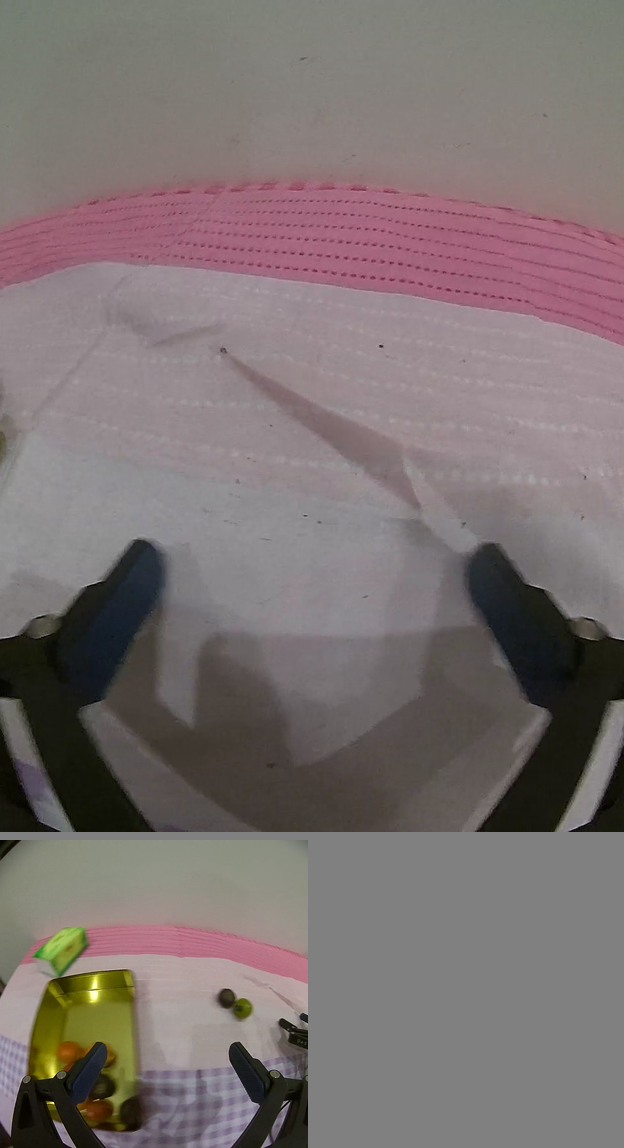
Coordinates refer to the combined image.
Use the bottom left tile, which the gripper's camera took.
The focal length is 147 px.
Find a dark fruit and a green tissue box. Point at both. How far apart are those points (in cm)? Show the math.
Dark fruit: pixel (226, 997), depth ≈ 25.3 cm
Green tissue box: pixel (61, 950), depth ≈ 25.1 cm
Difference in the image plane ≈ 36.3 cm
Depth difference = 25.3 - 25.1 = 0.2 cm
Distance = √(difference in the image plane² + depth difference²) = √(36.3² + 0.2²) = 36.3 cm
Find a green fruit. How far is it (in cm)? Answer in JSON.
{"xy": [242, 1007], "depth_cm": 23.7}
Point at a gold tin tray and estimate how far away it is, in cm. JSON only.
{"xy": [84, 991], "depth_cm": 25.3}
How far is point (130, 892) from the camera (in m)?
0.31
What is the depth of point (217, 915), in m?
0.37
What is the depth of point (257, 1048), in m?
0.23
